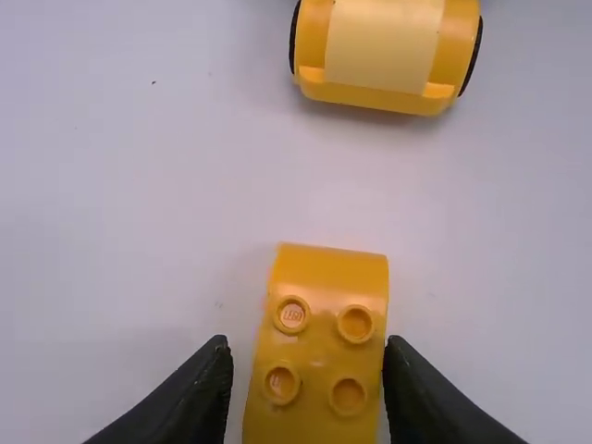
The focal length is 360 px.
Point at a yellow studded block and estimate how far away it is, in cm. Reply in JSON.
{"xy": [315, 379], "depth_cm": 8.6}
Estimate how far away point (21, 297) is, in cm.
12.0
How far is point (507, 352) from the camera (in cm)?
10.6
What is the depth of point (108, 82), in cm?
14.9
